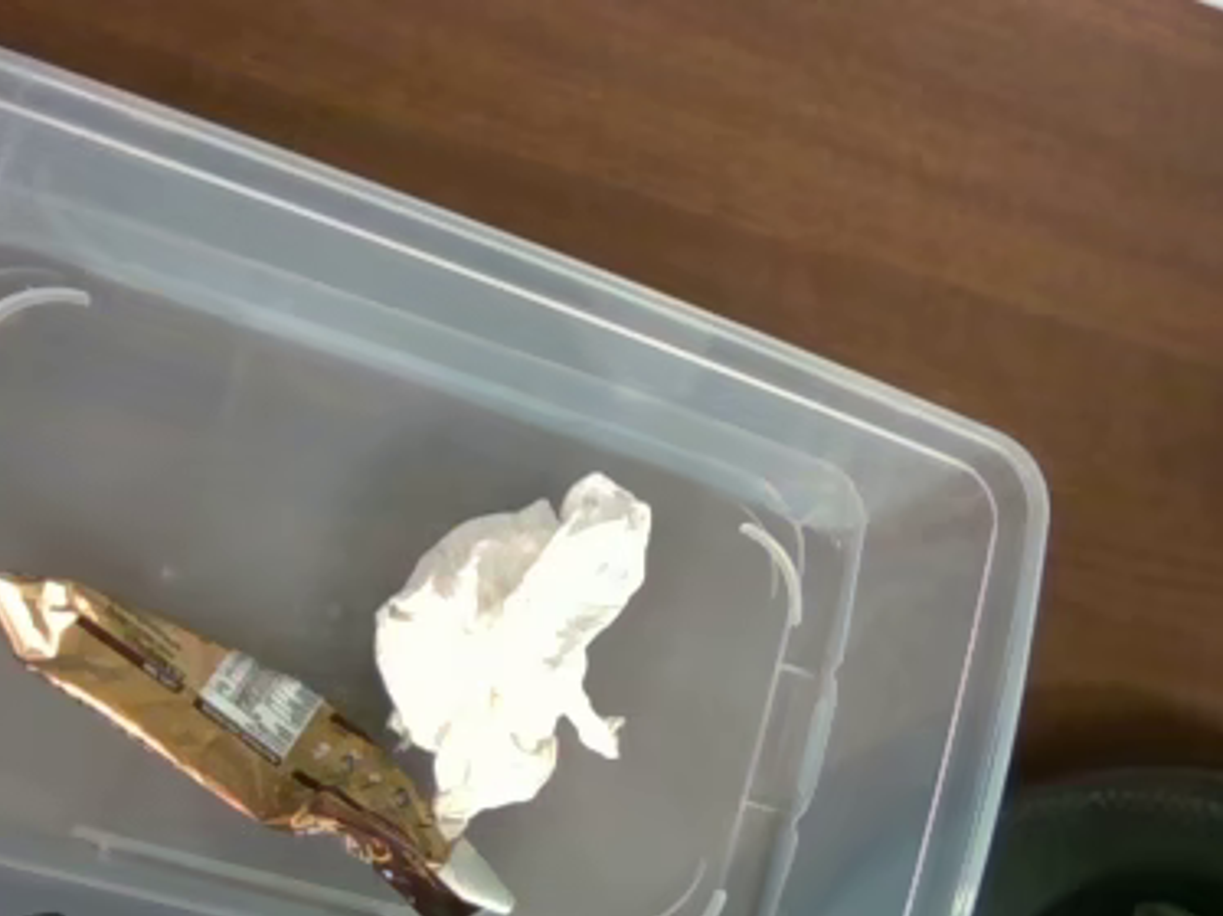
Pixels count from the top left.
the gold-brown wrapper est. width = 3.7 centimeters.
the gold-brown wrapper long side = 13.9 centimeters.
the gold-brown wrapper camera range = 29.9 centimeters.
